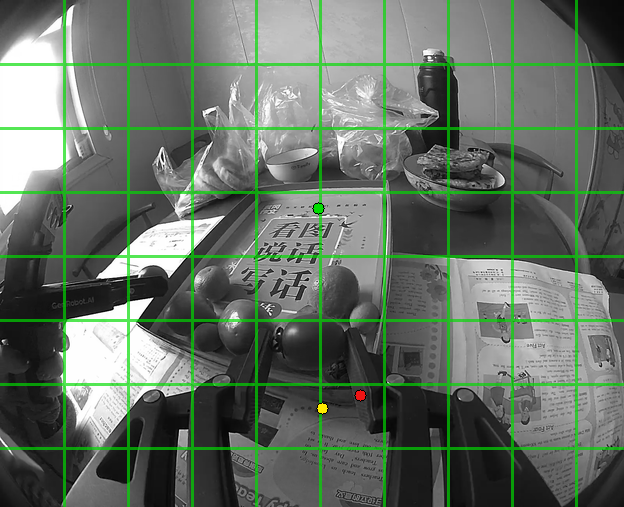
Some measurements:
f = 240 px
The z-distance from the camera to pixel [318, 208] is 14.0 in.
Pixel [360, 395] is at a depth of 3.1 in.
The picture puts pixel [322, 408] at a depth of 6.0 in.
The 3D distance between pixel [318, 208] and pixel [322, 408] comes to 11.0 in.
